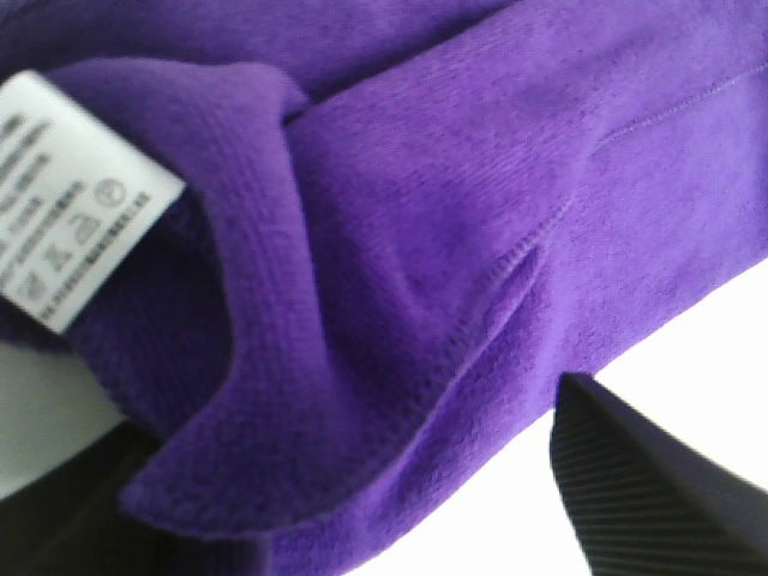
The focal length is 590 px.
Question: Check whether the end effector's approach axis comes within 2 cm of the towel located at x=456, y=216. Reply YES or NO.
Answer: NO.

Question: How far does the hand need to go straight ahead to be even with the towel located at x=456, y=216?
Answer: About 0.018 m.

